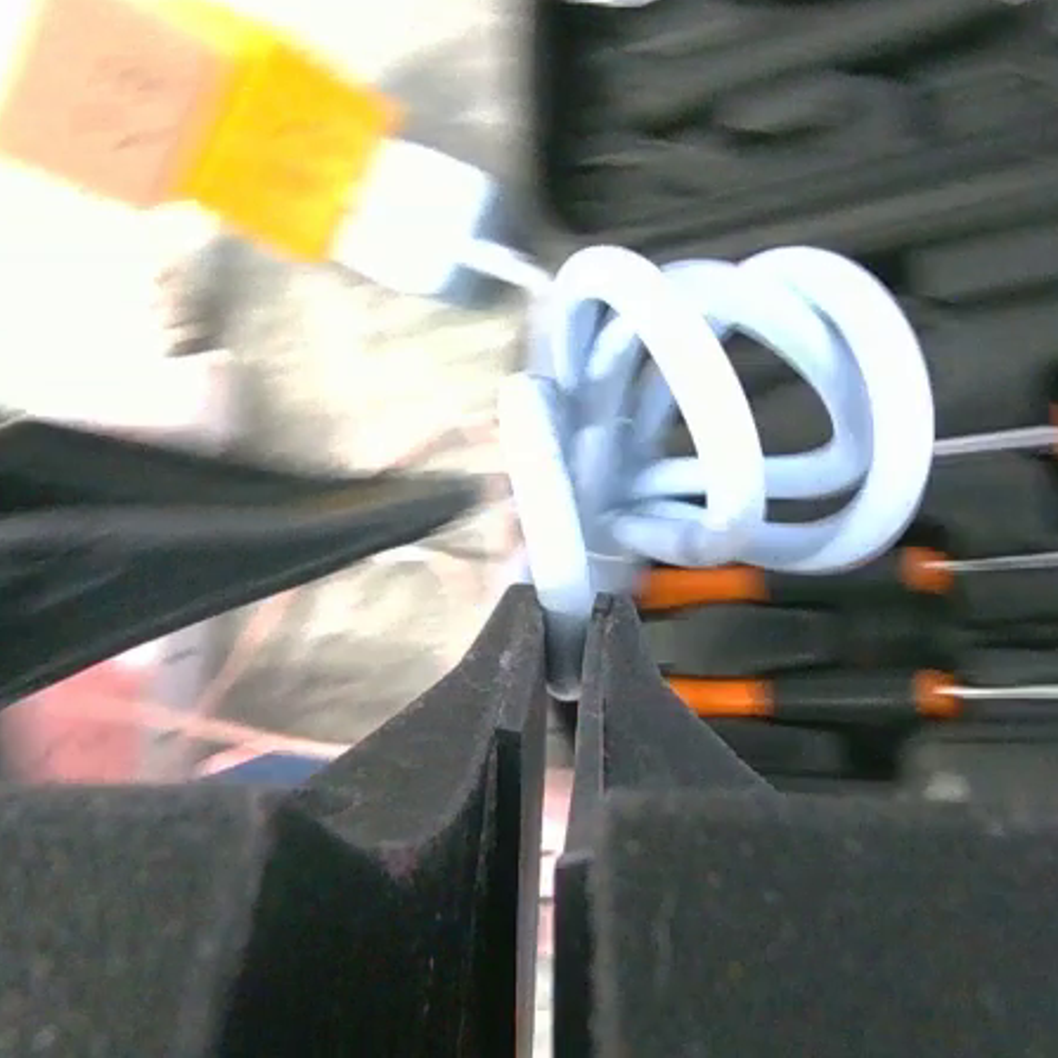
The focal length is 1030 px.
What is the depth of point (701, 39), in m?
0.303
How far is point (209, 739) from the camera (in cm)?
38.7
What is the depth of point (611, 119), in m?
0.320
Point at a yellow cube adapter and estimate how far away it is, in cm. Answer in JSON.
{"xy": [164, 105], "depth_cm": 27.1}
